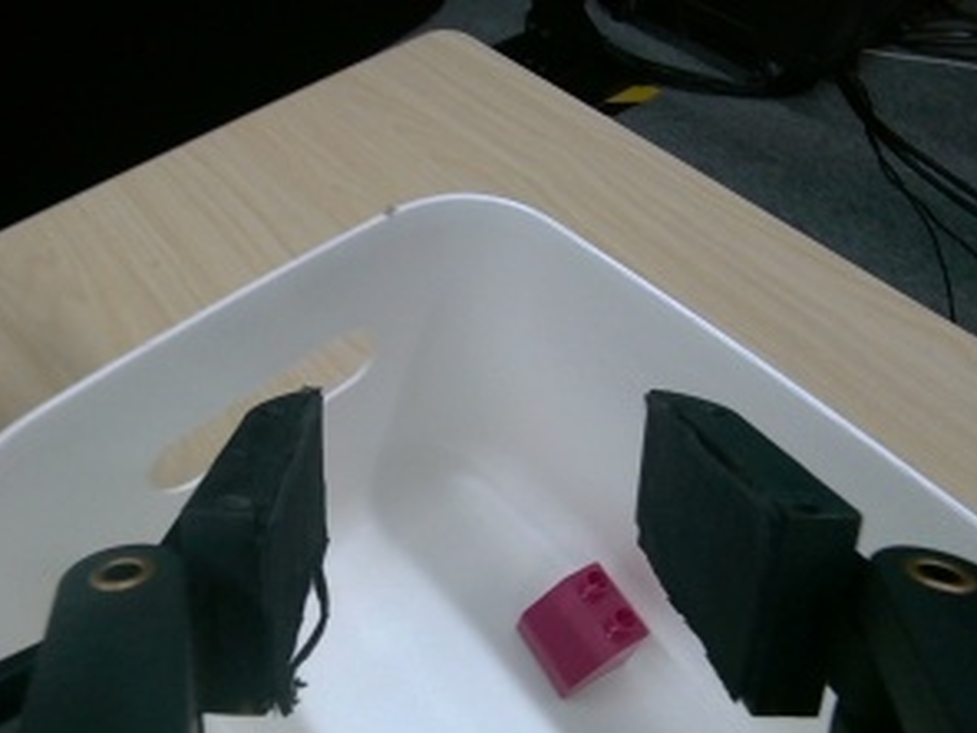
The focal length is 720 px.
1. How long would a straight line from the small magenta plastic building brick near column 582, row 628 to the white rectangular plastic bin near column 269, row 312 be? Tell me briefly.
They're about 15 cm apart.
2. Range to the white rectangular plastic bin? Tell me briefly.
Around 20 cm.
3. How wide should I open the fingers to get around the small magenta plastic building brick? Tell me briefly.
About 4 cm.
